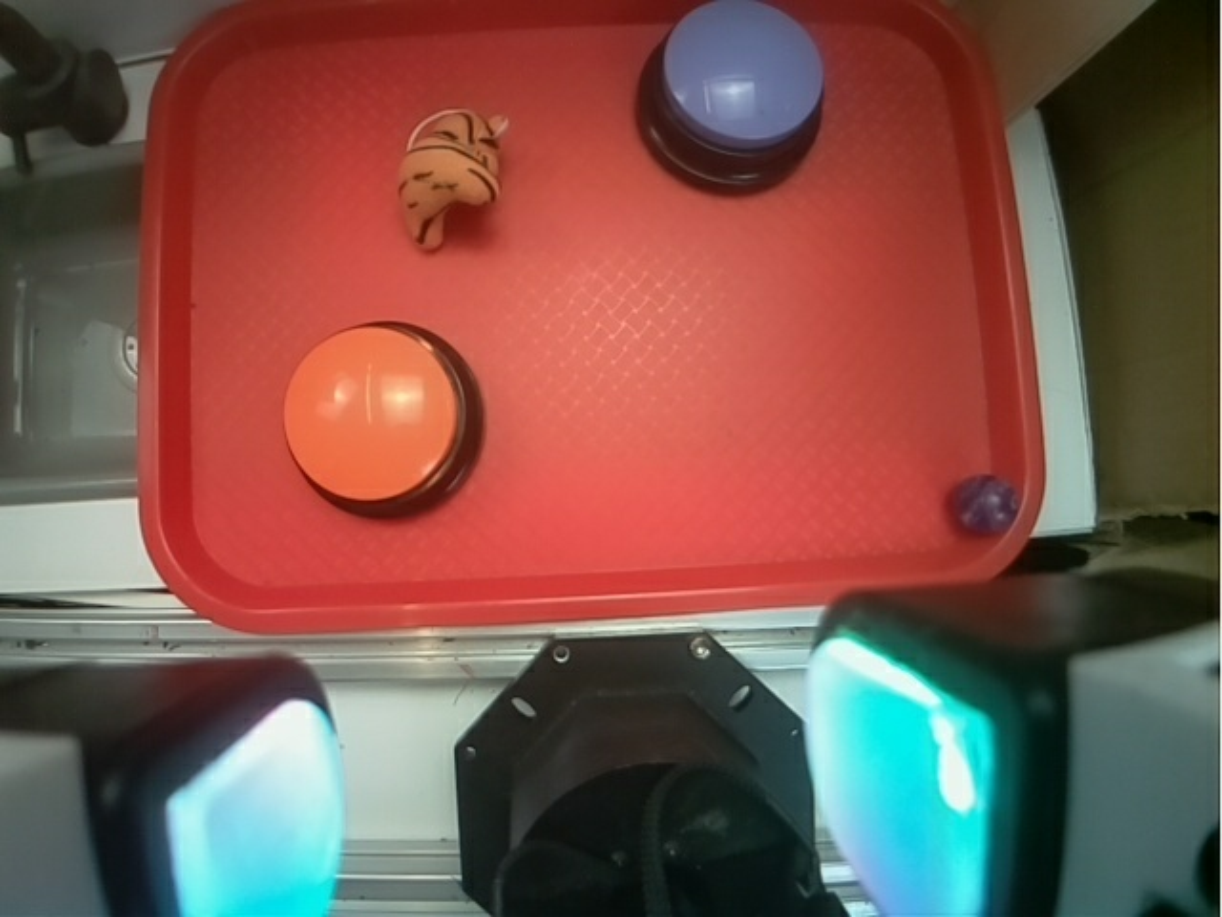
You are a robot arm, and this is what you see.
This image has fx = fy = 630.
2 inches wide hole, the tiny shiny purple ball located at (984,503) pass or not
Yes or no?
Yes

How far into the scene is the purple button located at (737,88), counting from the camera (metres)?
Looks like 0.277 metres.

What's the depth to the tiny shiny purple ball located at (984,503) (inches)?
Somewhere near 11.0 inches.

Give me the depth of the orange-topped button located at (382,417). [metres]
Maybe 0.262 metres.

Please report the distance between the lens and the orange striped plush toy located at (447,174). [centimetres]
I'd say 27.2 centimetres.

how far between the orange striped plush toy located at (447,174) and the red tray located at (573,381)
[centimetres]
Roughly 10.7 centimetres.

